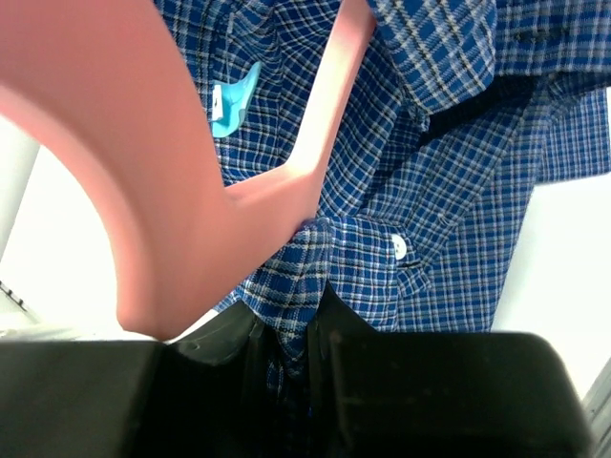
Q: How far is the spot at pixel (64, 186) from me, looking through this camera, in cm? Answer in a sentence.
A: The camera sees the spot at pixel (64, 186) at a depth of 52 cm.
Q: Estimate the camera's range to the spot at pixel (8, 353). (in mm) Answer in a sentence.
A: Looking through the camera, the spot at pixel (8, 353) is about 34 mm away.
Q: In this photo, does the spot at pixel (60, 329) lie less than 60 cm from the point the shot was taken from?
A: yes
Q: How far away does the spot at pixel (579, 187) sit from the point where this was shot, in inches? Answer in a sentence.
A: Seen from the camera, the spot at pixel (579, 187) lies at a depth of 12 in.
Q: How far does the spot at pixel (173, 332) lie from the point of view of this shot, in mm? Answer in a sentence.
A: The spot at pixel (173, 332) is at a depth of 72 mm.
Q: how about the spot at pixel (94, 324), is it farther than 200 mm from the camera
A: yes
